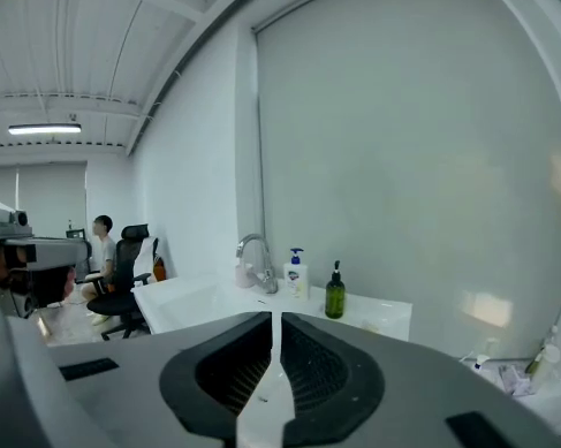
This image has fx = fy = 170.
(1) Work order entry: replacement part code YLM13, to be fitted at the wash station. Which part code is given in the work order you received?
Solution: YLM13
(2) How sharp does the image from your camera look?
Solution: Somewhat soft and blurry
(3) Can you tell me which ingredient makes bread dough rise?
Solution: Yeast
(4) Which of these two is further from the camera: the faucet at (267, 281), the dark green bottle at (334, 291)? Reply in plain English.
Solution: That's the faucet.
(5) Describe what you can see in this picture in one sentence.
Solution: A gripper is in front of a white sink with a curved faucet and pump bottles, with a person sitting near a black office chair in the background.
(6) For the pump dispenser at (296, 272) and the spot at (199, 90), whose distance to the camera is larger? Reply in plain English.
Solution: I'd go with the spot at (199, 90).
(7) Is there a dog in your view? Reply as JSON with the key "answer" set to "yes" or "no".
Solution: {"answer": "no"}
